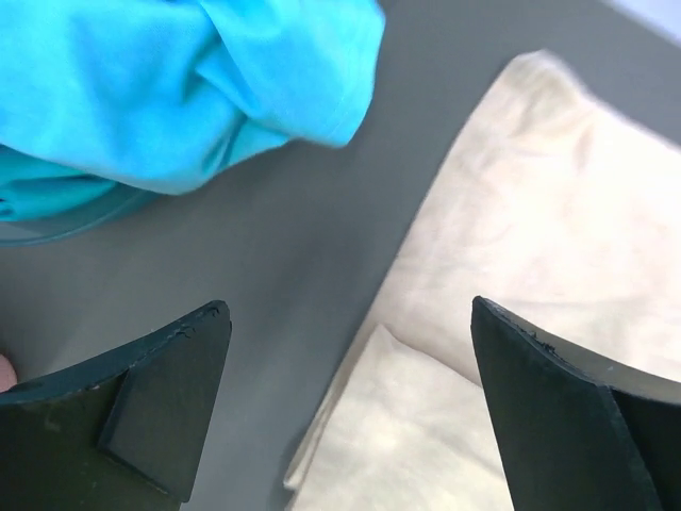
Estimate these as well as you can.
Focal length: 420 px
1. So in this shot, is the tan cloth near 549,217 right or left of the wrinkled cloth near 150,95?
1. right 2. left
1
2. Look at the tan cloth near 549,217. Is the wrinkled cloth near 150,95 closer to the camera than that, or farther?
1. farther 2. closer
2
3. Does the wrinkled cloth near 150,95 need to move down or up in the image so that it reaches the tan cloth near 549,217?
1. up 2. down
2
